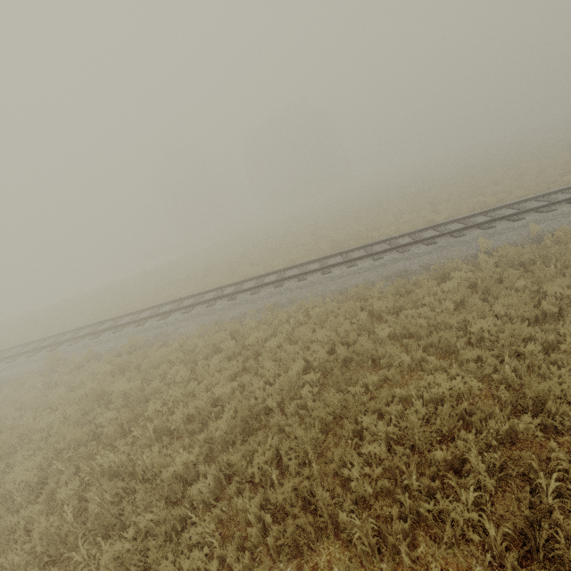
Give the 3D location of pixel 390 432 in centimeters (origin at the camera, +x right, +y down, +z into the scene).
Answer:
(179, 251, 488)

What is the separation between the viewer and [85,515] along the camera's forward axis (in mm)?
5184

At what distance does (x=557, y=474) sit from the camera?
3230mm

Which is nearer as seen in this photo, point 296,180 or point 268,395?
point 268,395

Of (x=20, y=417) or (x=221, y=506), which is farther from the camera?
(x=20, y=417)

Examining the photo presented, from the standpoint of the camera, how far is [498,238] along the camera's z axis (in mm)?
10328

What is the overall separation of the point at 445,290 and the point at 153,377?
31.1 feet

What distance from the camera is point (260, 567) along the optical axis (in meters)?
3.87

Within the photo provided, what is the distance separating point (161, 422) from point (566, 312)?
370 inches

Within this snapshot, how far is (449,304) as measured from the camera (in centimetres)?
745

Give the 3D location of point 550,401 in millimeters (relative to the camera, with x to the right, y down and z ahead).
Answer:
(4014, 1767, 4332)

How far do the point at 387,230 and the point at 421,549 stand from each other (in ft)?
47.4

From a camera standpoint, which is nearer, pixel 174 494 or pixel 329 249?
pixel 174 494

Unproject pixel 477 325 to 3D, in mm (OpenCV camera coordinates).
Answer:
(4277, 883, 6352)

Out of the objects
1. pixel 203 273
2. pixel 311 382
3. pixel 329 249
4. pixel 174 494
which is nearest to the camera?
pixel 174 494

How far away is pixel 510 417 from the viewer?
4539mm

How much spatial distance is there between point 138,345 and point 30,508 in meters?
6.61

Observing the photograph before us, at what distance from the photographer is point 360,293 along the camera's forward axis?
9727 millimetres

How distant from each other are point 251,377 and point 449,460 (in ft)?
15.4

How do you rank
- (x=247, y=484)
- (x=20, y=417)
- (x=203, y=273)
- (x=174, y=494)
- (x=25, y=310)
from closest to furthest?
1. (x=247, y=484)
2. (x=174, y=494)
3. (x=20, y=417)
4. (x=203, y=273)
5. (x=25, y=310)
